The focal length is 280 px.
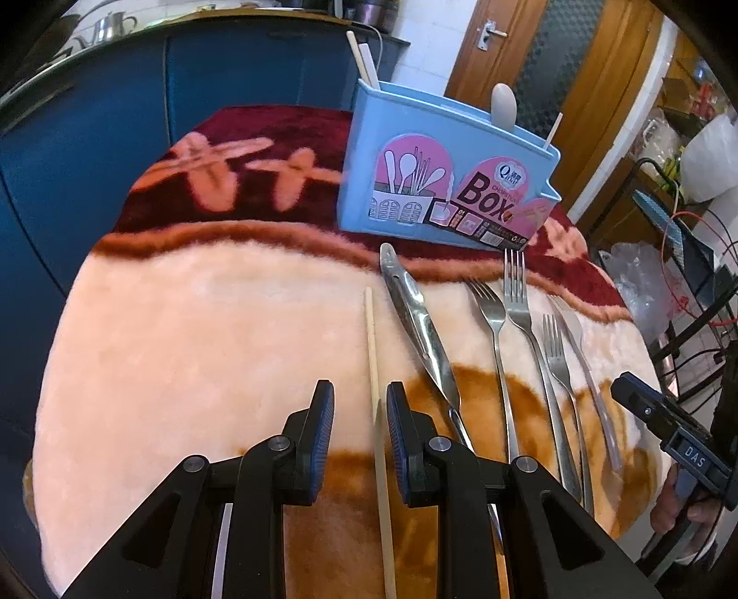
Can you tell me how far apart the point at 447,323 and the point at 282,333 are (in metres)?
0.10

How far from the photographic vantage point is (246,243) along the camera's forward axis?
17.6 cm

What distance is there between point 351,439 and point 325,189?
7.98 inches

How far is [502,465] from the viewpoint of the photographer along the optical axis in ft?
0.23

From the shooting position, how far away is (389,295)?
0.574 ft

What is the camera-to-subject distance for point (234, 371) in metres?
0.13

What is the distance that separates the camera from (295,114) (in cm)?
33.8

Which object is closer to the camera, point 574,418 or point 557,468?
point 557,468

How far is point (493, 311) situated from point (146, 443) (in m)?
0.22

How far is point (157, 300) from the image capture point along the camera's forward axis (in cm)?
13.9

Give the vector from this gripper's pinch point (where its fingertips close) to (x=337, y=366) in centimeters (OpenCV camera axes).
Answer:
(-1.3, -0.9, 1.3)

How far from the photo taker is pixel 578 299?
0.755 ft

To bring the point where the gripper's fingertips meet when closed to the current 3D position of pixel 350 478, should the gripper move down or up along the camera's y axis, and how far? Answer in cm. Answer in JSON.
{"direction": "down", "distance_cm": 4.0}

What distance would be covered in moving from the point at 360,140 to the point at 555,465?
24.1cm

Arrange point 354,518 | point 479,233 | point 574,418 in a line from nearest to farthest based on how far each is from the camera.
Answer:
point 354,518 → point 574,418 → point 479,233

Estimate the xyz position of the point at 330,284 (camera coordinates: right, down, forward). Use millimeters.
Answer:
(-19, -18, 171)

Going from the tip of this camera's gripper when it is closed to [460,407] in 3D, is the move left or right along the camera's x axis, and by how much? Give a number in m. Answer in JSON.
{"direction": "right", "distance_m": 0.054}

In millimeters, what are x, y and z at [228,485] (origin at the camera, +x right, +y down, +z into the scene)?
(-38, 48, 64)

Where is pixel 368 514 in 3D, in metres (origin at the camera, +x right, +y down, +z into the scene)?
(0.003, 0.090, 0.106)

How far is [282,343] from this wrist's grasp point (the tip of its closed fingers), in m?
0.05

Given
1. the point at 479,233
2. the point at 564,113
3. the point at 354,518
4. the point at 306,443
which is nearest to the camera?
the point at 306,443

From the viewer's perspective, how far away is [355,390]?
0.456 ft

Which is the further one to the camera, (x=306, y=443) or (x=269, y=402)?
(x=269, y=402)

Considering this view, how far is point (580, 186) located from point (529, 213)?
1418mm

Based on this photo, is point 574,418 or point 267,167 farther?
point 267,167

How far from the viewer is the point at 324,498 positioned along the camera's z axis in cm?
10.7

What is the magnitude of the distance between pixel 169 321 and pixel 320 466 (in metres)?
0.12
